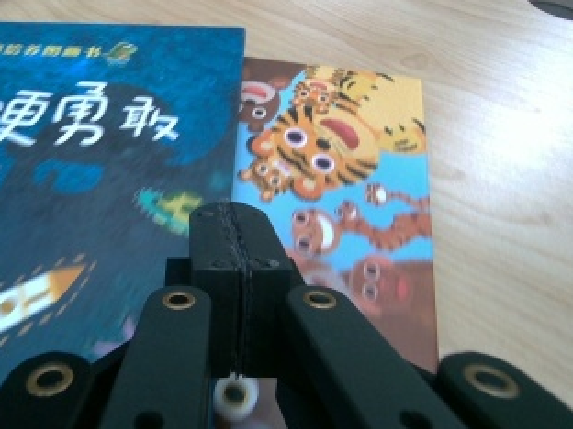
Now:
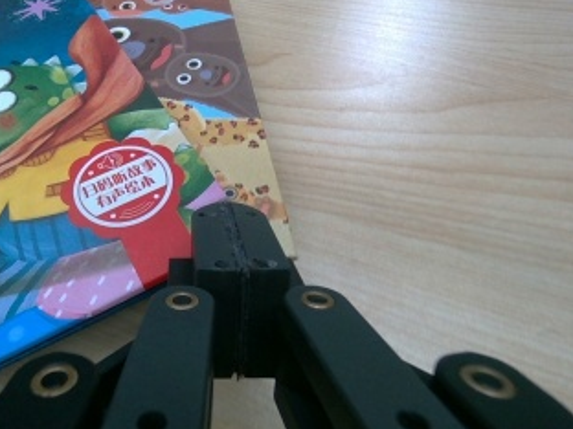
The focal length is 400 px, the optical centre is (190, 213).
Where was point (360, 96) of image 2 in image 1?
out of view
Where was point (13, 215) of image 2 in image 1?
out of view
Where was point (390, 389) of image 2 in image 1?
on the gripper
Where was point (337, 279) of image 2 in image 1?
out of view
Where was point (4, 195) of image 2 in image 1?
out of view
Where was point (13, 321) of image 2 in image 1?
out of view
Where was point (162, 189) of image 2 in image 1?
out of view
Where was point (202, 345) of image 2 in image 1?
on the gripper
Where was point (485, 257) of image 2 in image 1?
out of view
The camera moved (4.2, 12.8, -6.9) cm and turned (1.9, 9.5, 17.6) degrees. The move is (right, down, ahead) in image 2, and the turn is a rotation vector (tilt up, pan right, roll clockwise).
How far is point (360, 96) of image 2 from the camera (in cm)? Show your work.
Match in image 1: out of view, so can't triangulate
Estimated depth ≈ 17.4 cm
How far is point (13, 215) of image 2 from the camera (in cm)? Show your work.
Match in image 1: out of view, so can't triangulate
Estimated depth ≈ 10.7 cm
